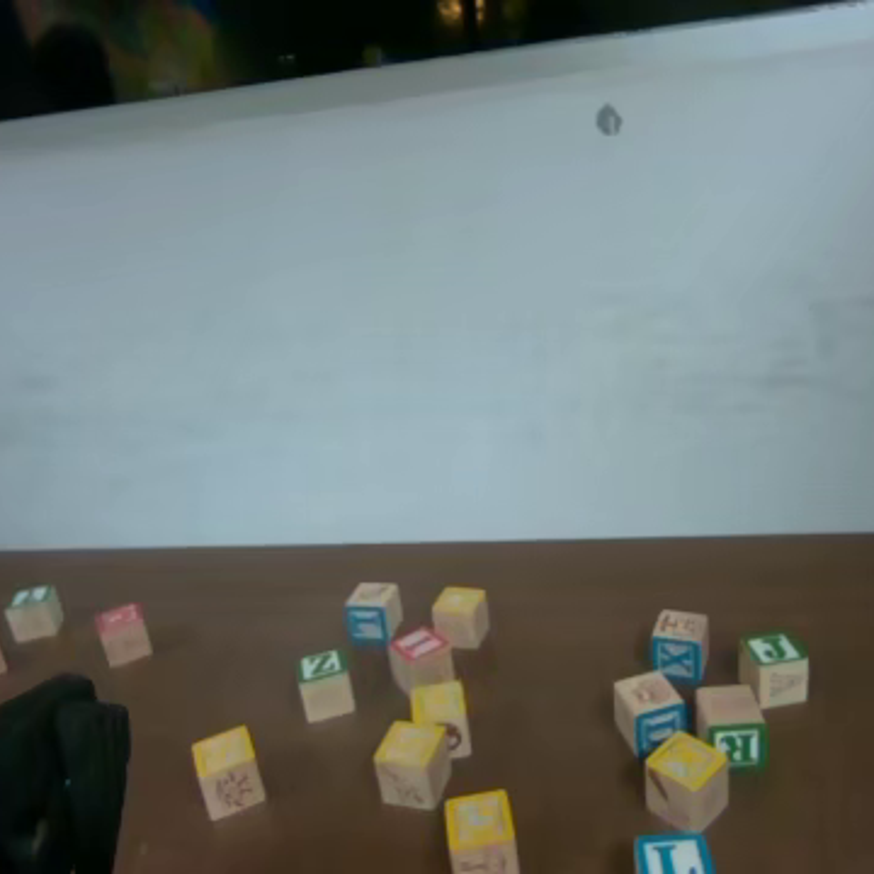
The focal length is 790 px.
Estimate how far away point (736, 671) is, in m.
0.503
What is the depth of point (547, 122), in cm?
57.5
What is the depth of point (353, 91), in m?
0.589
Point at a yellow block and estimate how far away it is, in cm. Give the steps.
Location: (479, 816)
Endpoints: (448, 826), (510, 814)
Span in the image = sqrt((510 - 448)^2 + (826 - 814)^2) = 63 px
Physical span ≈ 3.0 cm
Depth = focal length * physical span / span in the image = 790 * 3.0 / 63 = 37.6 cm
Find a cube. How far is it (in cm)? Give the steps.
Location: (413, 751)
Endpoints: (374, 760), (451, 771)
Span in the image = sqrt((451 - 374)^2 + (771 - 760)^2) = 78 px
Physical span ≈ 4.4 cm
Depth = focal length * physical span / span in the image = 790 * 4.4 / 78 = 44.6 cm
